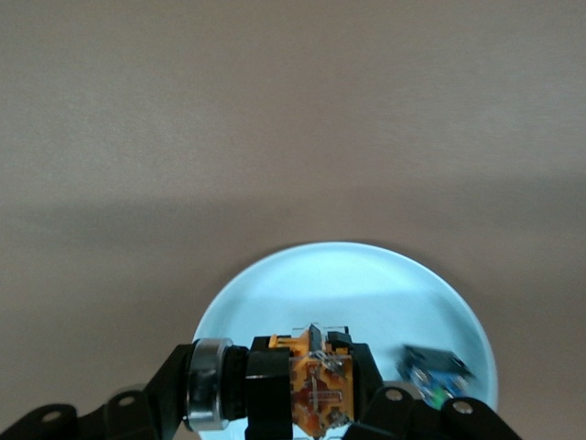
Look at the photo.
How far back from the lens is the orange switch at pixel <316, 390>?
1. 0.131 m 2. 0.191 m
1.
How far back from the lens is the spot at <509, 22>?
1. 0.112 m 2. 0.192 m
2.
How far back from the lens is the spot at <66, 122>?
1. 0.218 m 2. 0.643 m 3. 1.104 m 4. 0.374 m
1.
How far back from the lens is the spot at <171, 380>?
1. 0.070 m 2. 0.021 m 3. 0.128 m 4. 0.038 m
3.
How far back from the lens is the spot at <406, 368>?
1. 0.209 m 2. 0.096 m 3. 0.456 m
1.
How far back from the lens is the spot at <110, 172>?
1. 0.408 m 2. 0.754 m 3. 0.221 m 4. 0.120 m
3.
